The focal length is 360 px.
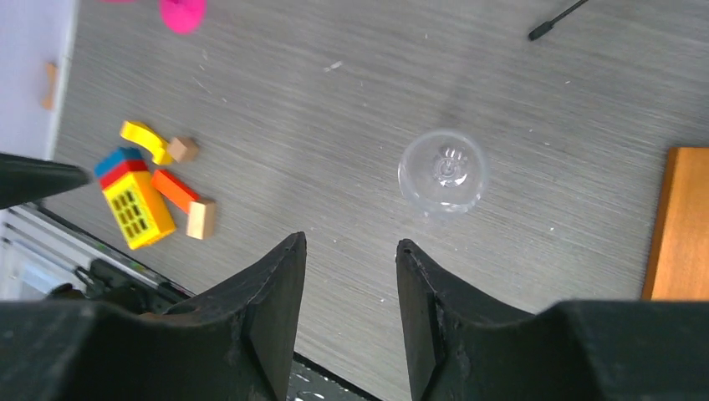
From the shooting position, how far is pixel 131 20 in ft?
1.684

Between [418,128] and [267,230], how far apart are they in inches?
9.46

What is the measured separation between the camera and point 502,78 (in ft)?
1.250

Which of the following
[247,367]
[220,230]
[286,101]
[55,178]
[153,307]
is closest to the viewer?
[247,367]

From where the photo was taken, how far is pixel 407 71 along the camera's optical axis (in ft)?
1.343

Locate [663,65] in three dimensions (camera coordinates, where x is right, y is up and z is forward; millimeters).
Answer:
(291, 129, 339)

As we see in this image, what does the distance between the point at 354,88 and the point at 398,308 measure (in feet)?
0.895

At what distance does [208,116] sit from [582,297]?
509 mm

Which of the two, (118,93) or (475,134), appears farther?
(118,93)

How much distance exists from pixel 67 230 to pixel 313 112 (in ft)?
1.602

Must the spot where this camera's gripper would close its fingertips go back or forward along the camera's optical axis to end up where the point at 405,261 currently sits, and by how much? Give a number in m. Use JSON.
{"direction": "back", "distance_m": 0.027}

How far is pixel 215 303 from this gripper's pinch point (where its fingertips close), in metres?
0.078

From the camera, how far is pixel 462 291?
0.088 m

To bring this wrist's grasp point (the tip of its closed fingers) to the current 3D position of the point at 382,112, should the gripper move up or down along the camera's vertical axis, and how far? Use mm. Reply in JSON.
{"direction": "up", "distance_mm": 121}

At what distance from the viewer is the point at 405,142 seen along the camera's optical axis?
419 millimetres

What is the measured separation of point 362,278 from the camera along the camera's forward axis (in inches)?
17.99

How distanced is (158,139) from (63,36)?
1.015 ft

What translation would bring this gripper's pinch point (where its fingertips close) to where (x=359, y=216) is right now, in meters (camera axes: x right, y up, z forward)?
(0.007, -0.002, 0.298)

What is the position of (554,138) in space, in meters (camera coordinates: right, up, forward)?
(0.206, 0.066, 0.374)

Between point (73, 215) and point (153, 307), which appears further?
point (73, 215)

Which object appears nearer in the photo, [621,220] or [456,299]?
[456,299]

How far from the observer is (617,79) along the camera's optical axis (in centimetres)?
35.1

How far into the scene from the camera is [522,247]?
39.6 centimetres

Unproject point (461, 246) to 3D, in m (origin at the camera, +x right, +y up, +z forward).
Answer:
(0.121, -0.051, 0.415)

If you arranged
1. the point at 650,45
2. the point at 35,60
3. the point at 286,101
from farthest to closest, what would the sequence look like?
the point at 35,60, the point at 286,101, the point at 650,45

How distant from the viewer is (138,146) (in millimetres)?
535

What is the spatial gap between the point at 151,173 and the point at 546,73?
1.749 feet
